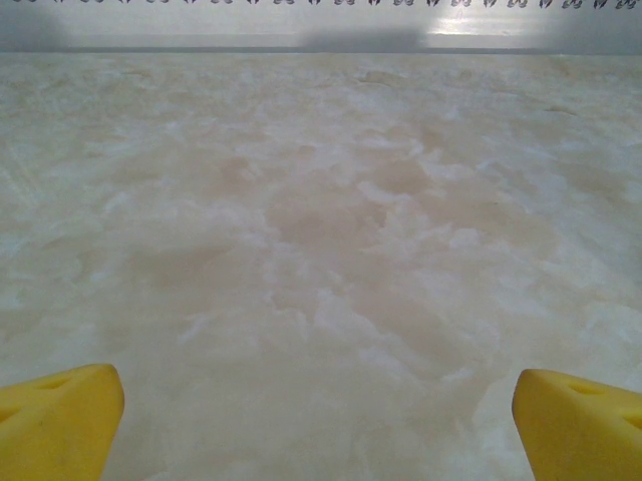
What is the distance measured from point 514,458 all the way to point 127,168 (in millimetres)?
260

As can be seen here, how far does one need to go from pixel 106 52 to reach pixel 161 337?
331mm

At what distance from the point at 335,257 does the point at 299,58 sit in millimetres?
252

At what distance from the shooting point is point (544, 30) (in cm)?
42.0

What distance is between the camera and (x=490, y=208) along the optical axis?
0.791ft

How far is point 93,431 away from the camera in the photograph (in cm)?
8.3

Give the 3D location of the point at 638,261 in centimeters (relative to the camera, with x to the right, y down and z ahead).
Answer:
(18.0, 1.0, 21.6)

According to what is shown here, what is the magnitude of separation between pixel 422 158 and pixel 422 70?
144 millimetres

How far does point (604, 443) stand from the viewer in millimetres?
66

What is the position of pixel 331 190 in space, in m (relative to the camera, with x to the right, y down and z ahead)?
(0.011, -0.033, 0.247)

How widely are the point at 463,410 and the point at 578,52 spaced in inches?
18.36

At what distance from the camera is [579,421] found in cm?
7.2

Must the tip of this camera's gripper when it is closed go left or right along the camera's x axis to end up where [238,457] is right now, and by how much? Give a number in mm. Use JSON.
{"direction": "left", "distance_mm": 29}

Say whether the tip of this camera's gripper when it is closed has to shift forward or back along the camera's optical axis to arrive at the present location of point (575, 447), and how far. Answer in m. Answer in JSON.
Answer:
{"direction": "back", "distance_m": 0.021}

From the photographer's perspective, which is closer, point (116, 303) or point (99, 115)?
point (116, 303)

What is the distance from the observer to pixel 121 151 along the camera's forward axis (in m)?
0.269

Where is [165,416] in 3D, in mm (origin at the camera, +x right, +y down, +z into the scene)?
(-58, 67, 152)

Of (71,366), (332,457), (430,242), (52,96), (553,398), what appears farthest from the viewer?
(52,96)

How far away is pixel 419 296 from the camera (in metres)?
0.195

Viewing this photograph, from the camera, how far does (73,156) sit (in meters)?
0.263

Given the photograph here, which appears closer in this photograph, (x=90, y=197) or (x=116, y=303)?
(x=116, y=303)

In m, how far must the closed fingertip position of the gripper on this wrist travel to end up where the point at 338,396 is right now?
0.073

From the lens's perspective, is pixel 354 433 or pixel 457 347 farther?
pixel 457 347

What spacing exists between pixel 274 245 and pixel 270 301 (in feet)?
0.121

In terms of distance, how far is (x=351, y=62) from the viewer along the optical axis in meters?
0.378

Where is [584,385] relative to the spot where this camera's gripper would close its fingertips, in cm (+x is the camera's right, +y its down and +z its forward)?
(5.5, -0.5, -1.3)

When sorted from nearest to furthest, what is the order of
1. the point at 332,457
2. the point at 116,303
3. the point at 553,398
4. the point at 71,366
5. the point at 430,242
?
the point at 553,398
the point at 332,457
the point at 71,366
the point at 116,303
the point at 430,242
